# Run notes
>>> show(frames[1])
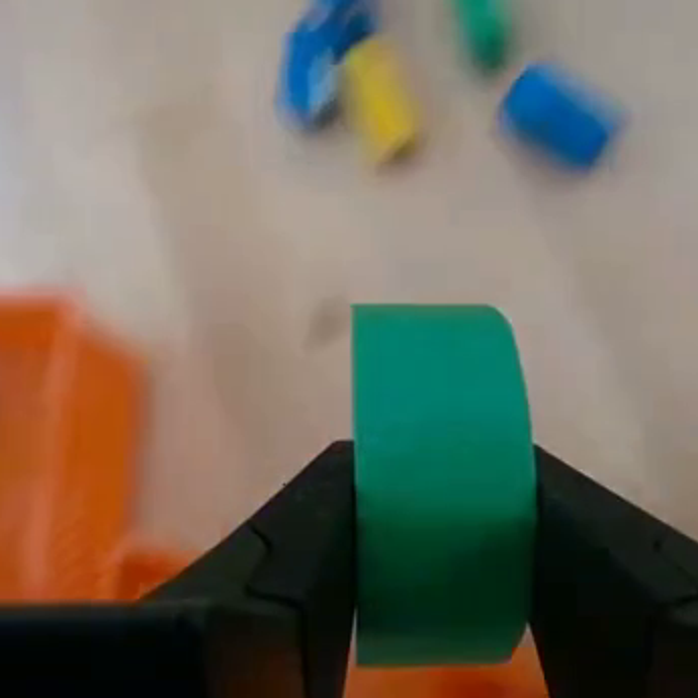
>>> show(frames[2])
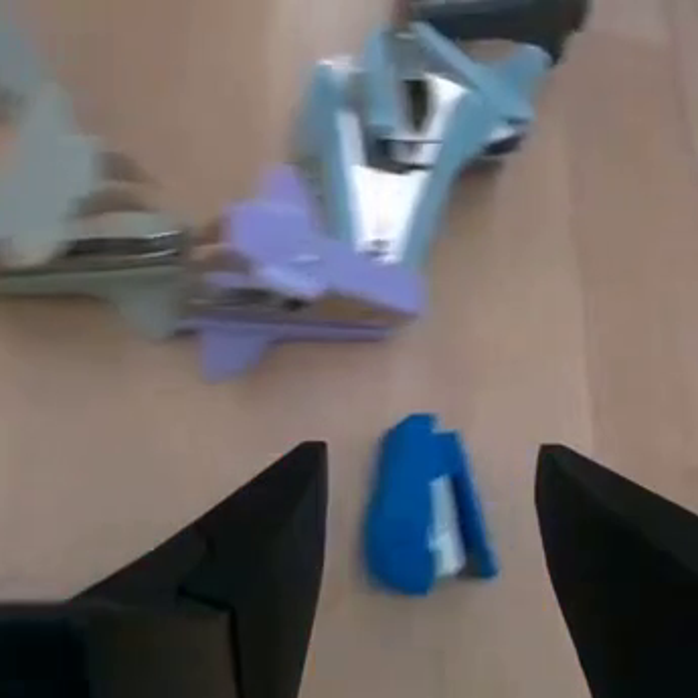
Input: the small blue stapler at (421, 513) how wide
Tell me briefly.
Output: Best guess: 2.6 cm.
